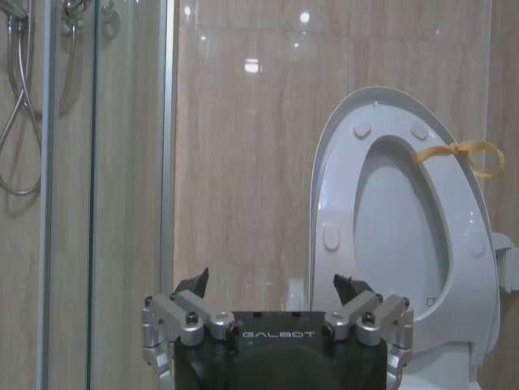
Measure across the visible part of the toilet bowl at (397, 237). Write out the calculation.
True size ~ 35.9 cm
Edge pixels: (309, 235), (490, 240)
Apparent size = sqrt((490 - 309)**2 + (240 - 235)**2) = 181 px
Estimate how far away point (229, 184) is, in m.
0.848
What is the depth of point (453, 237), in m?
0.533
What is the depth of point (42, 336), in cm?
41.9
